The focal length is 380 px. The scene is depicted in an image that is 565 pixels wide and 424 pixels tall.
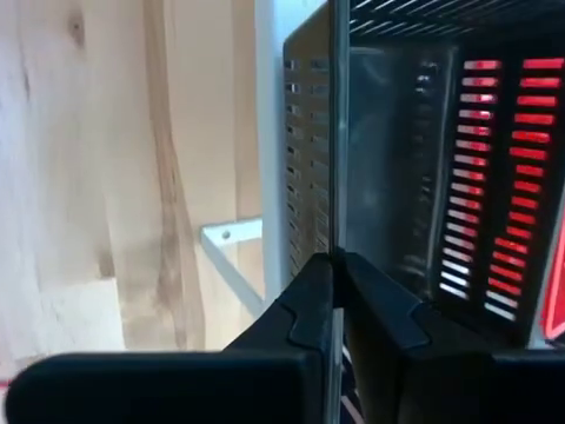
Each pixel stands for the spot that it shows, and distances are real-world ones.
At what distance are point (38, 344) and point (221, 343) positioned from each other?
130 mm

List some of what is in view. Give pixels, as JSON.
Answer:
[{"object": "black mesh basket", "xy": [427, 154]}]

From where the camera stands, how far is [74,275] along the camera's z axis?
257mm

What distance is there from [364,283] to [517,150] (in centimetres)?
12.6

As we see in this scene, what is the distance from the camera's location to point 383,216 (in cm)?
19.8

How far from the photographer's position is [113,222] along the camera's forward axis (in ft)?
0.851

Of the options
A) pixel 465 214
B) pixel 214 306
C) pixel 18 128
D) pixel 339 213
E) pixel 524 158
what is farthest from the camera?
pixel 214 306

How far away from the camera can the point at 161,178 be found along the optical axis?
0.873 feet

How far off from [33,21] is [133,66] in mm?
52

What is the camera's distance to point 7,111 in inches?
8.59

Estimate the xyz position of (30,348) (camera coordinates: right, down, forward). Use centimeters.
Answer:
(-16.3, 8.8, 25.7)

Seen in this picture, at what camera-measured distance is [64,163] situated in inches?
9.33

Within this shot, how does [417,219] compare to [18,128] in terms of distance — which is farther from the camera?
[18,128]

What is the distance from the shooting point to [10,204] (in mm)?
231

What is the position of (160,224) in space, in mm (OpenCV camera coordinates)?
(-85, 9, 274)

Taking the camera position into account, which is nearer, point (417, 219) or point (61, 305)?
point (417, 219)

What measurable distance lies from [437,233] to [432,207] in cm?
1.4

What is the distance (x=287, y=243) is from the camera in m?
0.148
